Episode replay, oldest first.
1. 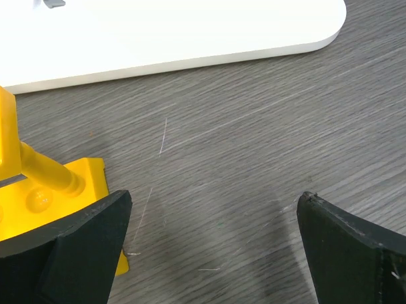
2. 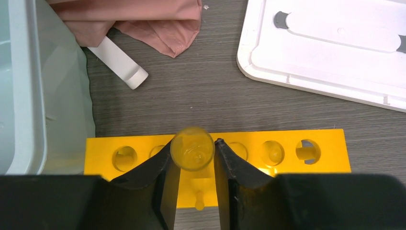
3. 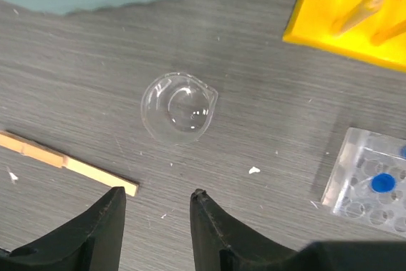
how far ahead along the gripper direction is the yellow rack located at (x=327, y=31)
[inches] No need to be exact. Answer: 6
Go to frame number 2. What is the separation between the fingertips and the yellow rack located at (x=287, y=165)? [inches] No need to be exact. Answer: 3
